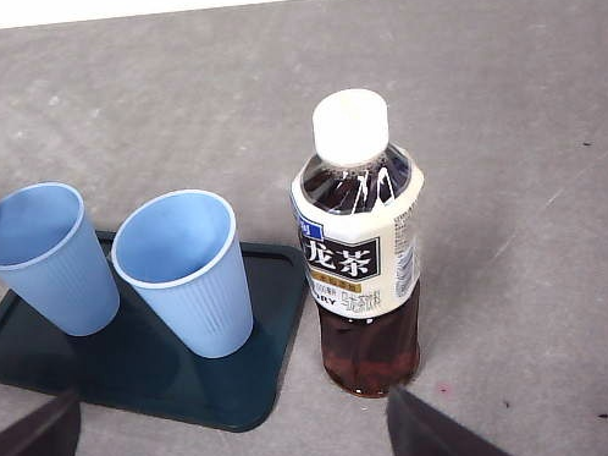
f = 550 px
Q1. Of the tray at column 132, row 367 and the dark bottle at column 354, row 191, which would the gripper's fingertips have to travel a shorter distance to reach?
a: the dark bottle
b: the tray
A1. a

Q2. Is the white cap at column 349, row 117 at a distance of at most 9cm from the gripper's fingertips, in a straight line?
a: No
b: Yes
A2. a

